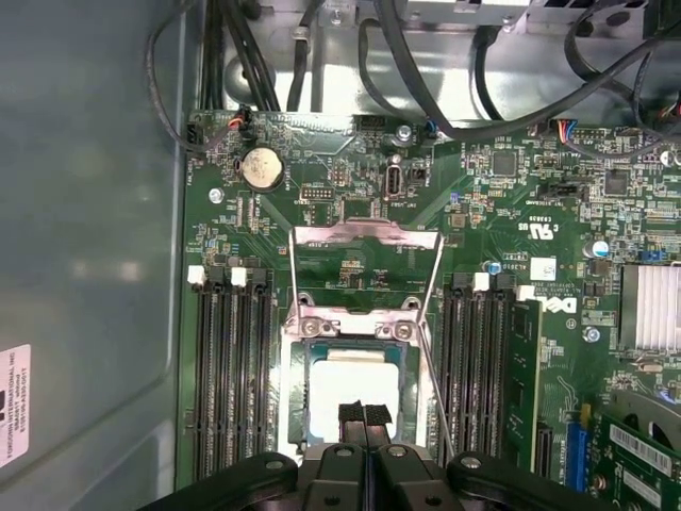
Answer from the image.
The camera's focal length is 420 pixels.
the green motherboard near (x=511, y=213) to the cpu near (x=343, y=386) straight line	12.3 cm
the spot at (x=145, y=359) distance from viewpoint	18.6 cm
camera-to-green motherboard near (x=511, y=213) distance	21.6 cm
